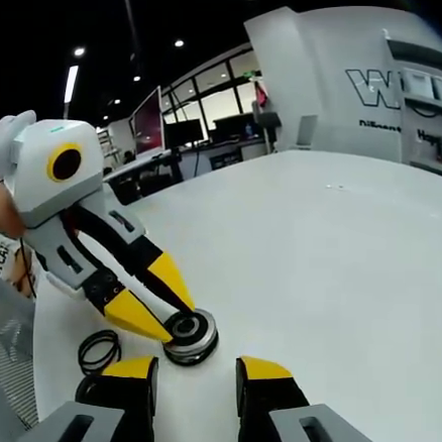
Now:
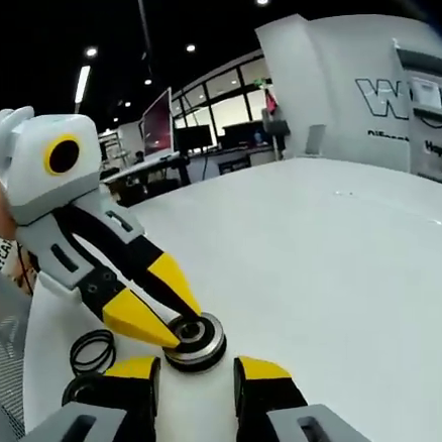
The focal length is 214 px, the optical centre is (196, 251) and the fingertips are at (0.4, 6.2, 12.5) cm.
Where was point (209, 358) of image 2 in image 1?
[203, 350]
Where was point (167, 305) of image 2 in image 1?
[166, 301]
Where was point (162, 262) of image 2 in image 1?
[161, 262]
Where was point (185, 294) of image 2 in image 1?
[181, 291]
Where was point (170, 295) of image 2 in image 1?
[168, 292]
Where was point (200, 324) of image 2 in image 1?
[194, 319]
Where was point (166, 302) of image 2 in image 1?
[165, 298]
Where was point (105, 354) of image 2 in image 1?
[111, 353]
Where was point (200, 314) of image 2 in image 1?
[194, 310]
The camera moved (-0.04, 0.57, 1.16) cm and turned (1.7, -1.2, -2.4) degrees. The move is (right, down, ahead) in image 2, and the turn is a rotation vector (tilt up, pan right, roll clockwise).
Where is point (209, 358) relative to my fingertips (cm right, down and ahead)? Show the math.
Match in image 1: (203, 350)
Lens distortion: too large to triangulate
Depth ≈ 12.0 cm
Right of the camera ≈ 0.8 cm
Down from the camera ≈ 6.5 cm
Offset = (right, down, depth) − fingertips = (0.8, 6.5, 12.0) − (0.4, 6.2, 12.5) = (0.4, 0.3, -0.5) cm
Between the fingers? yes
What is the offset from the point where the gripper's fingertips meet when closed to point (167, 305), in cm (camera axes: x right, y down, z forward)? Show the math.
Match in image 1: (166, 301)
Lens distortion: small
Corrected for the turn = (166, 301) rotated by (-1.7, 1.2, 2.4) degrees = (168, 306)
Parallax in x = 168 − 167 = 1 px, too small to triangulate
Depth ≈ 14.5 cm
Right of the camera = (x − centre x) × depth / focal length = (167 − 196) × 14.5 / 214 = -2.0 cm
Down from the camera = (y − centre y) × depth / focal length = (305 − 251) × 14.5 / 214 = 3.7 cm
Offset = (right, down, depth) − fingertips = (-2.0, 3.7, 14.5) − (0.4, 6.2, 12.5) = (-2.4, -2.5, 2.0) cm
Between the fingers? no
